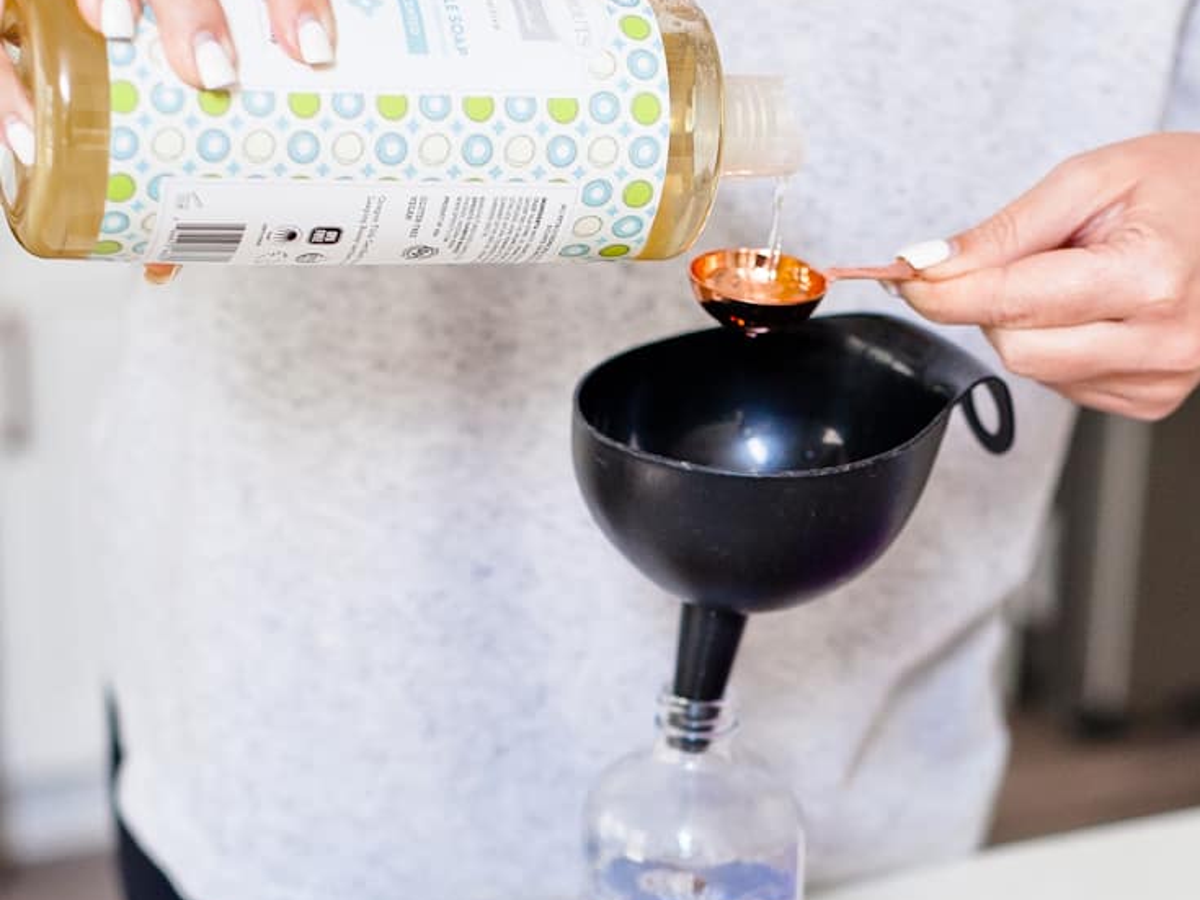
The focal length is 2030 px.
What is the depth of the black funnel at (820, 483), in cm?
83.2
